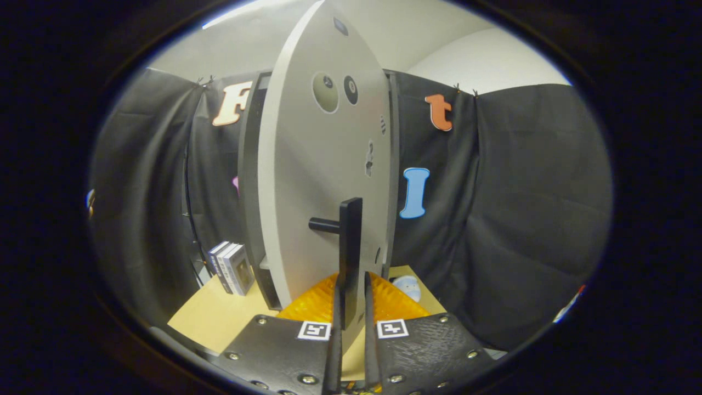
Quick one: depth of the surface at (403, 186), in centimetres?

Its depth is about 89.8 cm.

From where the camera stands, is the surface at (225, 214) or the surface at (473, 224) closer?

That's the surface at (225, 214).

Let me know the depth of the surface at (458, 88). Measure in centimetres.

Somewhere near 71.6 cm.

How far away from the viewer does the surface at (459, 282) sit, in centimetres?

99.1 cm or so.

Does the camera see the surface at (440, 210) at a greater distance than the surface at (229, 250)?

yes

